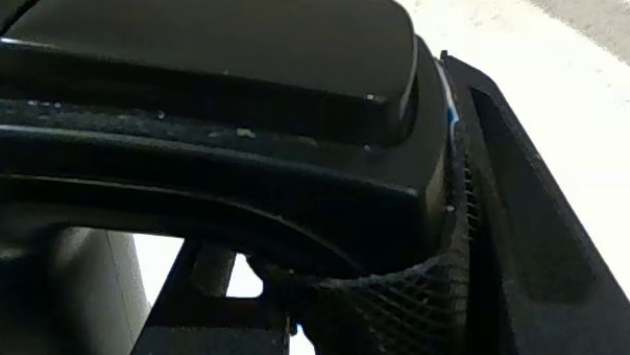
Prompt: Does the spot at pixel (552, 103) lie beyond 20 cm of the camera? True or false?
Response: true

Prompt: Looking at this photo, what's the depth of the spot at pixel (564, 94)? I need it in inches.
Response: It's 17.0 in away.

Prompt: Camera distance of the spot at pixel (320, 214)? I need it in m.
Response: I'd say 0.071 m.

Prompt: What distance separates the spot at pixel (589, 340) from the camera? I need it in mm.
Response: Around 72 mm.

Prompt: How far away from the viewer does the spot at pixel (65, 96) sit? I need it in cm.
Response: Approximately 6.9 cm.

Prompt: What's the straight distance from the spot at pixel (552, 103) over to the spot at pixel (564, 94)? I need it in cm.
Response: It's about 1.5 cm.

